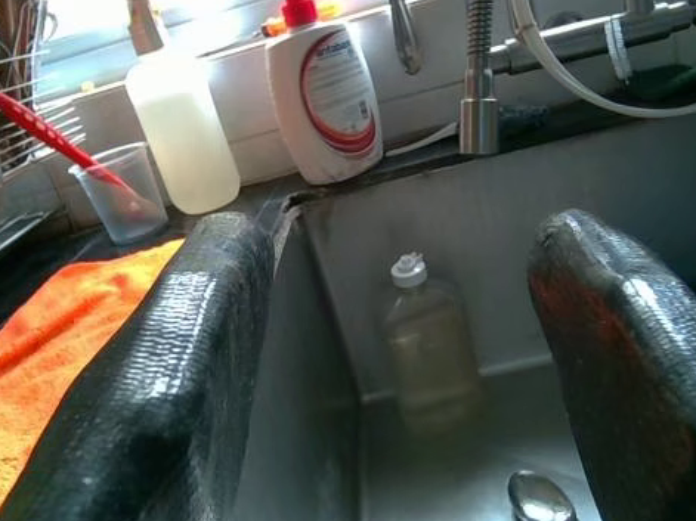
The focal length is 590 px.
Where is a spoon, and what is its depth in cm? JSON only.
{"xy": [547, 509], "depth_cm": 42.2}
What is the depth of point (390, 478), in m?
0.492
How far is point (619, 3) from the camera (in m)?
0.515
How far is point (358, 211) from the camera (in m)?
0.524
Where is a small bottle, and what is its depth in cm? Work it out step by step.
Position in the image: (430, 343)
Edges: (388, 348), (470, 333)
Size in pixels = √((470 − 388)² + (348 − 333)²) = 83 px
Physical size ≈ 7.5 cm
Distance from the camera = focal length × physical size / size in pixels = 590 × 7.5 / 83 = 53.3 cm
